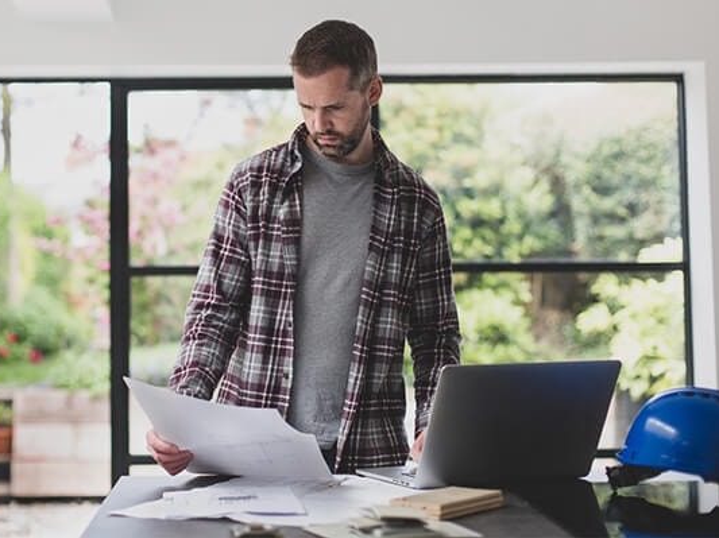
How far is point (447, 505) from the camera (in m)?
1.405
